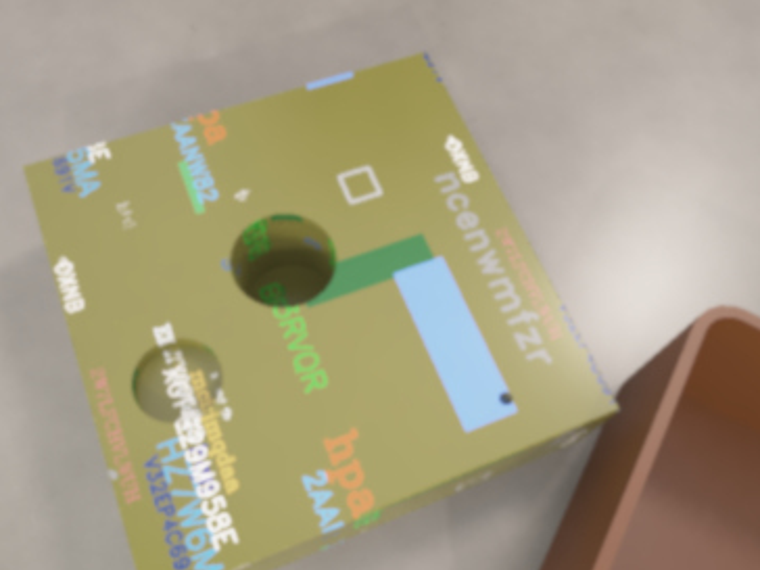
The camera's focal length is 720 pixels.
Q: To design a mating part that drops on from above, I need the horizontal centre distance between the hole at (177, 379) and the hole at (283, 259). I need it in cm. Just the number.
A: 5.2
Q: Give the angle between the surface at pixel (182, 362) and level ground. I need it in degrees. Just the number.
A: 0
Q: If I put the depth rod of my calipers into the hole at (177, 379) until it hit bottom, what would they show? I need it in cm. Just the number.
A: 0.7
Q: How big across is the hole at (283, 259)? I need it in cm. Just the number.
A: 3.5
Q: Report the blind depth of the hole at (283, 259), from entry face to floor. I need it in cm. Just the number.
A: 3.8
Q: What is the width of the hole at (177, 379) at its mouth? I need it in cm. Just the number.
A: 2.8
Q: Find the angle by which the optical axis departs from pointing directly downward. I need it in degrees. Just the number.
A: 26
